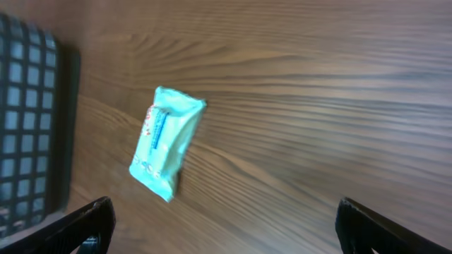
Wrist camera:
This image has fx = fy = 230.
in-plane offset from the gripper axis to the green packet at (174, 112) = Left 6cm, down 3cm.
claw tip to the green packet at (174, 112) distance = 20cm.
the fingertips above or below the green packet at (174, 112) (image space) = Below.
